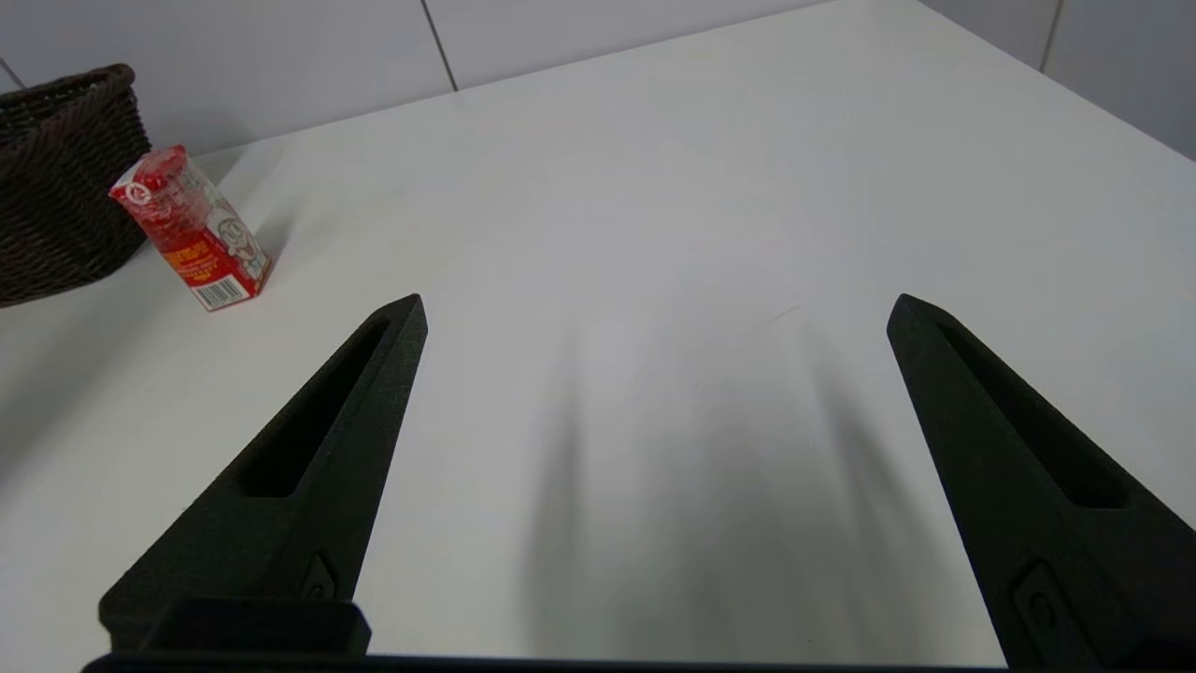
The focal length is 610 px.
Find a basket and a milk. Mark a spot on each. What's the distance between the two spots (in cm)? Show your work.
Basket: at (56, 178), depth ≈ 38.2 cm
Milk: at (192, 230), depth ≈ 34.0 cm
Difference in the image plane ≈ 12.2 cm
Depth difference = 38.2 - 34.0 = 4.2 cm
Total distance = sqrt(difference in the image plane^2 + depth difference^2) = sqrt(12.2^2 + 4.2^2) = 12.9 cm
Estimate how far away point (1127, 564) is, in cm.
7.3
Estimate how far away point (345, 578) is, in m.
0.090
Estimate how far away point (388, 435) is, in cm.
11.0
